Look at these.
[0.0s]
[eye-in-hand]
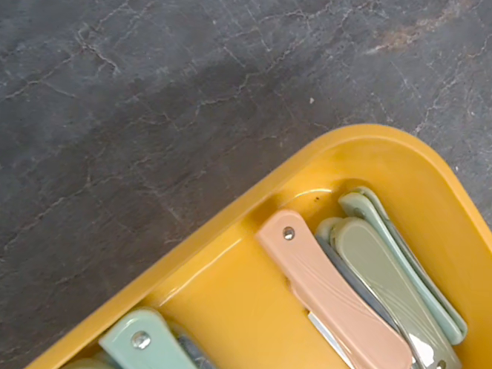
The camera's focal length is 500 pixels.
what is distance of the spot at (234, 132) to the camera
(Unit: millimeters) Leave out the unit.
248
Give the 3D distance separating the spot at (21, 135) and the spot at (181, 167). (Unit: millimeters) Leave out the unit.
62
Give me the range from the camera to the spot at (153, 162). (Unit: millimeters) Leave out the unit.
239
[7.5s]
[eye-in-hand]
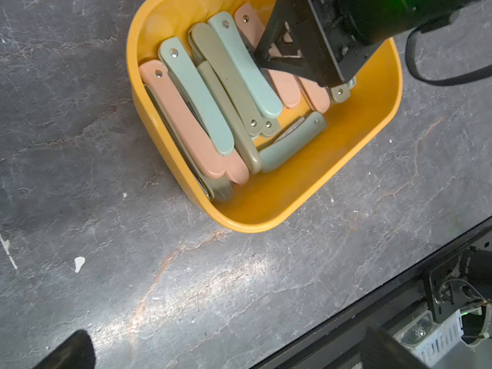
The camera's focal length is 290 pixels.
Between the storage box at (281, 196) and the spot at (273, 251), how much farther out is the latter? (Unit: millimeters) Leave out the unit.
58
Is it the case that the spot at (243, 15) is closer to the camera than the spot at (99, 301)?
No.
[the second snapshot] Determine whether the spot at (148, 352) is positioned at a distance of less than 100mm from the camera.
No.
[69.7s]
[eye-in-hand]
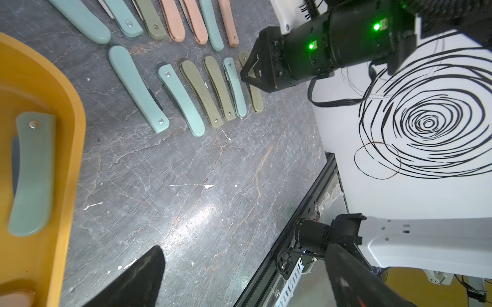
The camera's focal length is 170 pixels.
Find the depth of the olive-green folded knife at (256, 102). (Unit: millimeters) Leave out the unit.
344
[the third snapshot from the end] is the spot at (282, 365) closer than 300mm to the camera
Yes.
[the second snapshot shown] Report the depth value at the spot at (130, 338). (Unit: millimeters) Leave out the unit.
216
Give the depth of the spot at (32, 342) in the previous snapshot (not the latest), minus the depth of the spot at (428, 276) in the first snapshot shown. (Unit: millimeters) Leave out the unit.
-53
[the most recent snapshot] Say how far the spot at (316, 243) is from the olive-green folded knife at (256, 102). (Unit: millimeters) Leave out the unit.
306
